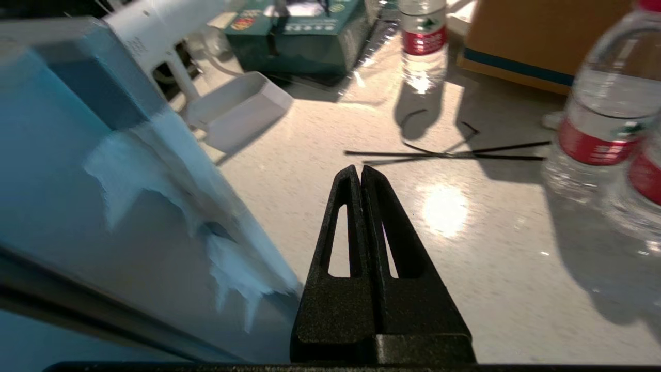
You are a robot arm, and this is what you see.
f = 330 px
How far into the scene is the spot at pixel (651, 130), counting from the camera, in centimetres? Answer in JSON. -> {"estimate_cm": 27}
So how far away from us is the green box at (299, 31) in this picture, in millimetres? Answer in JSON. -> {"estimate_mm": 533}
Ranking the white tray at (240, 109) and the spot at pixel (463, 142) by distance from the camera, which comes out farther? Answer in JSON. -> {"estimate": "white tray at (240, 109)"}
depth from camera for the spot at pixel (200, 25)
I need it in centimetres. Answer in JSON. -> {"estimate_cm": 52}
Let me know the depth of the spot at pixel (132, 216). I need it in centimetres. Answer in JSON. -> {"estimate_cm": 11}
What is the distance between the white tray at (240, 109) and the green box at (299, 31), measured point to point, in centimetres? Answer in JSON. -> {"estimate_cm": 16}
